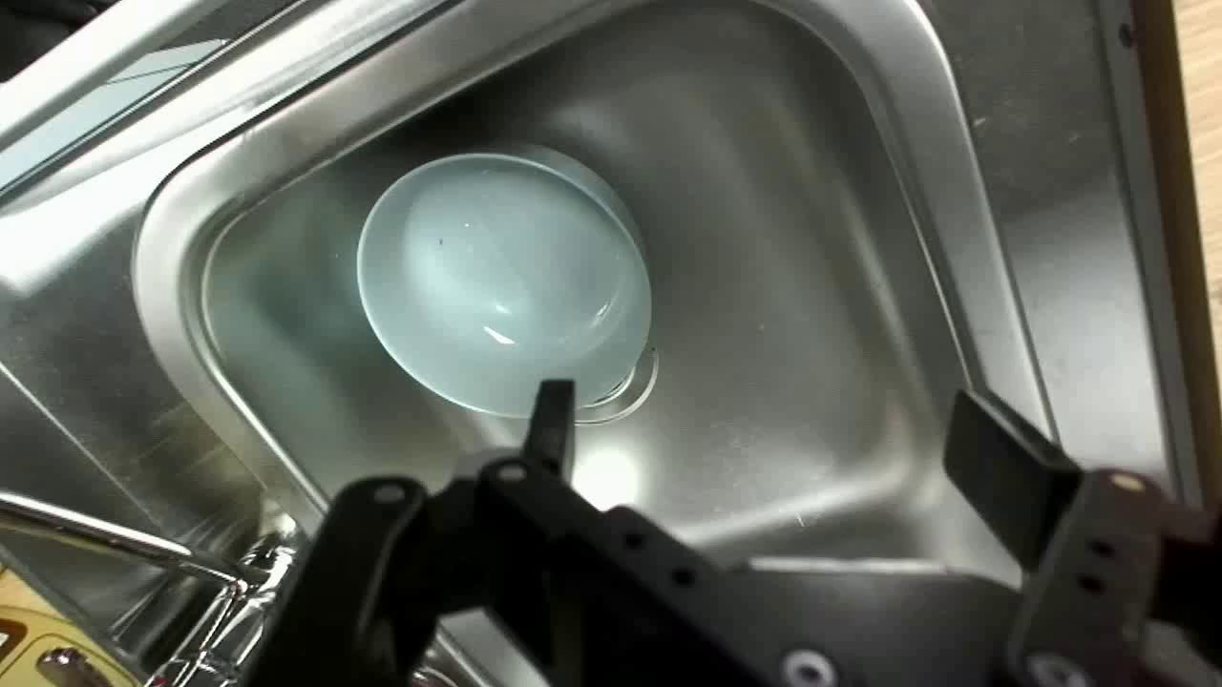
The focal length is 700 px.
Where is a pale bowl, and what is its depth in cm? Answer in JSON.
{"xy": [496, 278], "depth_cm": 47.5}
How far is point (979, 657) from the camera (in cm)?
8.1
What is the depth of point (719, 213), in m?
0.441
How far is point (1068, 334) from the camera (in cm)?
40.7
